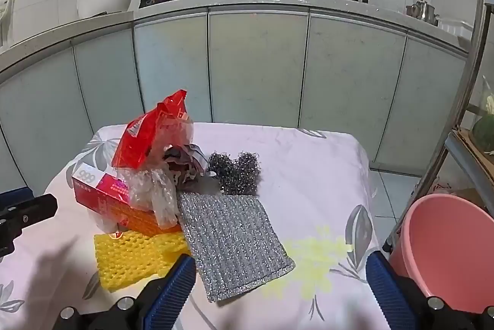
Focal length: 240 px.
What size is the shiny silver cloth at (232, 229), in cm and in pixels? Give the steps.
True span ≈ 9.7 cm
Edges: (219, 193), (254, 289)
Span in pixels = sqrt((254 - 219)^2 + (289 - 193)^2) = 102 px
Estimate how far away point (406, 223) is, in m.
0.251
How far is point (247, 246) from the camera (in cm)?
20.8
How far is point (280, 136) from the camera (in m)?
0.381
